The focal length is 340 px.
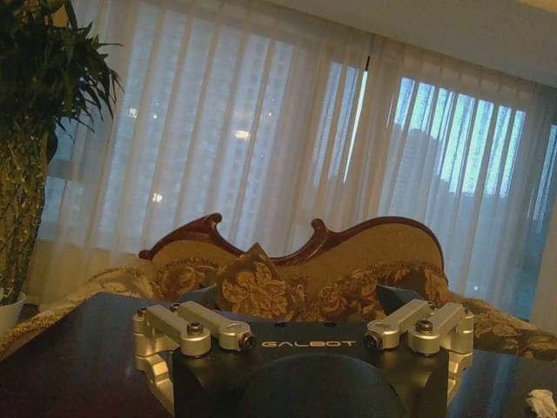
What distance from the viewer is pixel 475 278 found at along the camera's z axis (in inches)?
109.27

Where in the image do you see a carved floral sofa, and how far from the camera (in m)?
[295, 269], 1.827 m

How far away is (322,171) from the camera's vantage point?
2532 mm

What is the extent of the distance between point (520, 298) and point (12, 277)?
3.522 meters

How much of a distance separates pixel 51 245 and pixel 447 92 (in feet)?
10.136

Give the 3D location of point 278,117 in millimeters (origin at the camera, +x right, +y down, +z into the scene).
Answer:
(-16, -692, 2456)

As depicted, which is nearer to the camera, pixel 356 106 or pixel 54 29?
pixel 54 29

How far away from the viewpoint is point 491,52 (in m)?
2.228

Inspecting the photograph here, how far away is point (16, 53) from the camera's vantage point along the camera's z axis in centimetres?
139.7

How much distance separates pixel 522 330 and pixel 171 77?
2.411 metres

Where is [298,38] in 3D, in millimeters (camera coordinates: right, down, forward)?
(134, -1254, 2444)

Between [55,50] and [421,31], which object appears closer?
[55,50]

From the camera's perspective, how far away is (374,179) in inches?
102.75

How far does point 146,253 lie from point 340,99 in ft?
5.644

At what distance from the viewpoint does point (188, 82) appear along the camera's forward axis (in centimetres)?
234.8

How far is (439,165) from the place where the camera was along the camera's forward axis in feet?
8.807

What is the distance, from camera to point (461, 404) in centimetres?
44.3

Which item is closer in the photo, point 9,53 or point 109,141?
point 9,53
